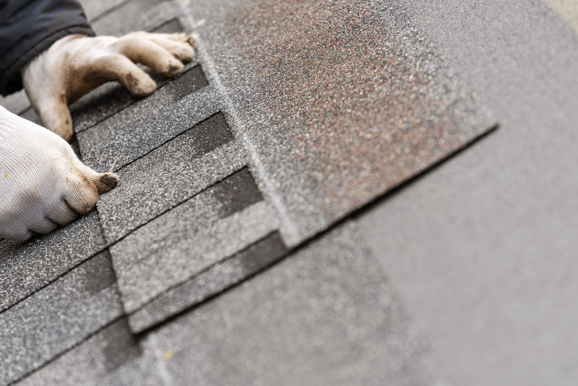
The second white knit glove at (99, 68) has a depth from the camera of 774 millimeters.
